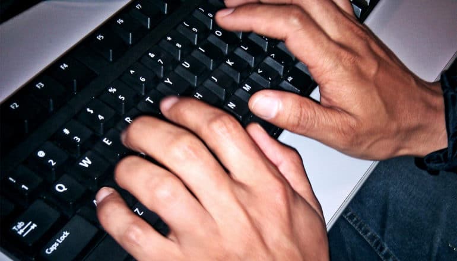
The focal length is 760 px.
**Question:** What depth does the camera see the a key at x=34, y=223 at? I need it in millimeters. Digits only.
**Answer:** 364

